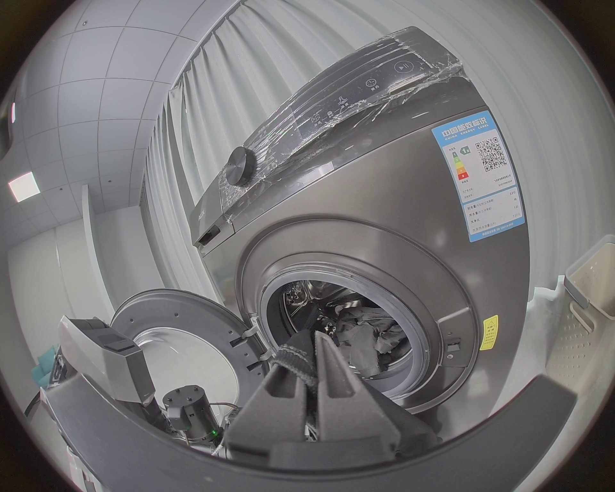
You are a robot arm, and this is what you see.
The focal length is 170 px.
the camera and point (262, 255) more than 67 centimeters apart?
No
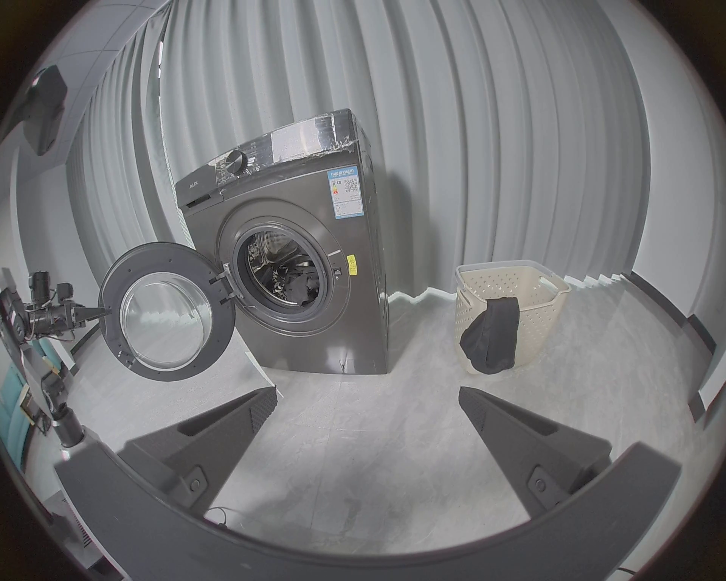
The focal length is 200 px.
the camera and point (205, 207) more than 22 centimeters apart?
Yes
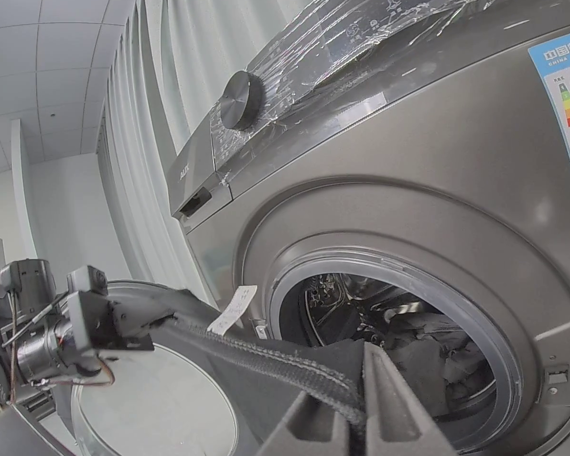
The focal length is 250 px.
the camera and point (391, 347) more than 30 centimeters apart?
Yes
